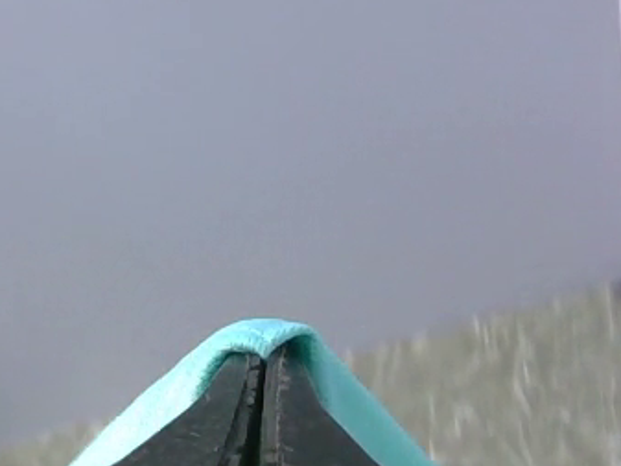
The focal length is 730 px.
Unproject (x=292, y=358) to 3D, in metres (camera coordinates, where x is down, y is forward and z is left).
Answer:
(0.023, 0.130, 0.003)

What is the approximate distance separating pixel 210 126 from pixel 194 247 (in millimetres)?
153

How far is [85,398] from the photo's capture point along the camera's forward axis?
0.952 meters

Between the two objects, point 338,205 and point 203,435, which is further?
point 338,205

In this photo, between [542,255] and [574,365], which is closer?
[574,365]

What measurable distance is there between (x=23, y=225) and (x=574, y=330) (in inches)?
25.06

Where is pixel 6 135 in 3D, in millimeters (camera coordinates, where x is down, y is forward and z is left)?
(-100, 741, 314)

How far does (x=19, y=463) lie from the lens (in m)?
0.939

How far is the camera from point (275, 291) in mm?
866

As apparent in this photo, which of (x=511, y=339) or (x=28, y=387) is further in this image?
(x=28, y=387)

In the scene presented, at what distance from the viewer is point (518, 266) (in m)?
0.862

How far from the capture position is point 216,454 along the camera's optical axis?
8.5 centimetres

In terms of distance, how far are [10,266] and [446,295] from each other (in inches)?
20.42

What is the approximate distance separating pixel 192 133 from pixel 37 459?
501mm

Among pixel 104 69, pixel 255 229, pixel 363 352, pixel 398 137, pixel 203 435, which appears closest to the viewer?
pixel 203 435

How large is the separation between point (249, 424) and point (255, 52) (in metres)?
0.642

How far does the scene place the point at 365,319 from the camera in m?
0.896

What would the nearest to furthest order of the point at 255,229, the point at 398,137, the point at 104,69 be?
the point at 104,69
the point at 398,137
the point at 255,229

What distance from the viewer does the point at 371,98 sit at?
0.739 meters

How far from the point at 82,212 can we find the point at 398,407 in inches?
16.43

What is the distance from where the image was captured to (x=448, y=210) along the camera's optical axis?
0.815 metres

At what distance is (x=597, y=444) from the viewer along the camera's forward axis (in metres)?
0.704

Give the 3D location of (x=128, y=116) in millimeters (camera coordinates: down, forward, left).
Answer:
(-117, 737, 186)
